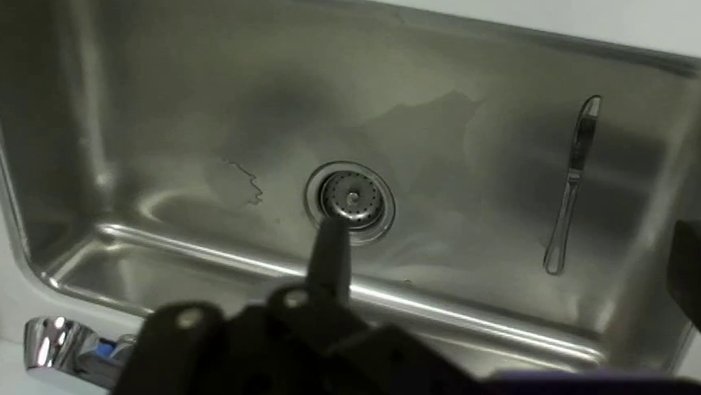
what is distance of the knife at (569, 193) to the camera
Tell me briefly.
About 25.0 in from the camera.
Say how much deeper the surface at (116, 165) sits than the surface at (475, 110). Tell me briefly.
It's 7.2 in farther away.
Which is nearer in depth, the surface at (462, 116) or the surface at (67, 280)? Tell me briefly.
The closer one is the surface at (462, 116).
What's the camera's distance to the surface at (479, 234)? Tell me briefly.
Looks like 27.6 in.
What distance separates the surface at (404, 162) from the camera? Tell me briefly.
I'd estimate 27.1 in.
